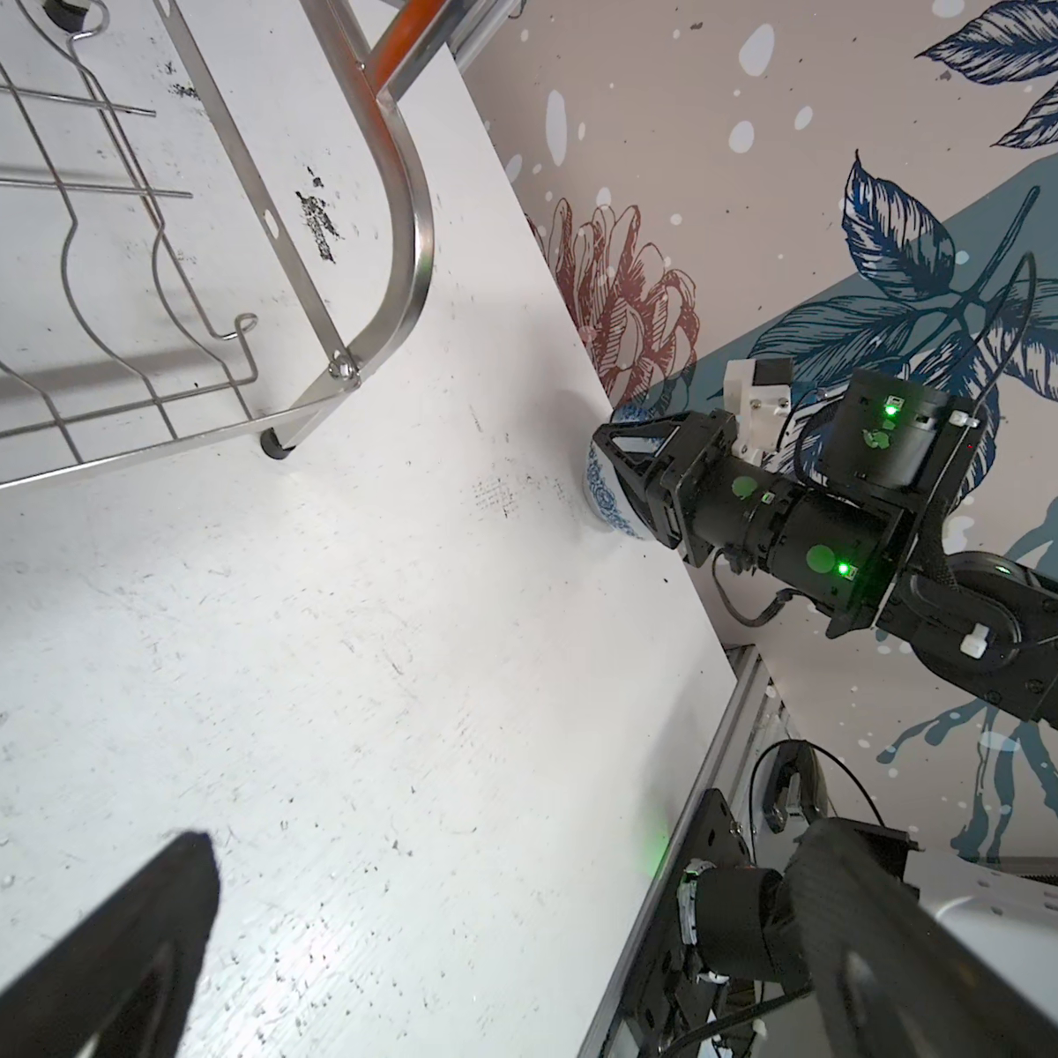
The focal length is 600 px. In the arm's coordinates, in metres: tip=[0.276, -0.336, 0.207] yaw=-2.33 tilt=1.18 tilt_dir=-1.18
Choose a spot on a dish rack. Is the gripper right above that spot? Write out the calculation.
Dish rack: at (419, 248)
Going straight down, the gripper lands at: (111, 883)
Error right in the picture ≈ 0.004 m
Error up in the picture ≈ 0.189 m
Picture right, in the arm's axes = (cos(yaw), sin(yaw)) = (cos(-2.33), sin(-2.33)) = (-0.688, -0.725)
Picture up, in the arm's axes = (-sin(yaw), cos(yaw)) = (0.725, -0.688)
Move = error right × picture right + error up × picture up = 0.004 × (-0.688, -0.725) + 0.189 × (0.725, -0.688) = (0.134, -0.133) m
Target = tip + move = (0.276, -0.336) + (0.134, -0.133) = (0.410, -0.469) m
Length of the move = √(0.134² + (-0.133)²) = 0.189 m
Lined up (within 0.02 m)? 0.189 ≥ 0.02, so no
